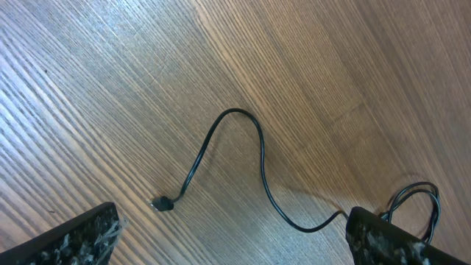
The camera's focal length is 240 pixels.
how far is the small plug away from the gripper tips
about 14.9 cm
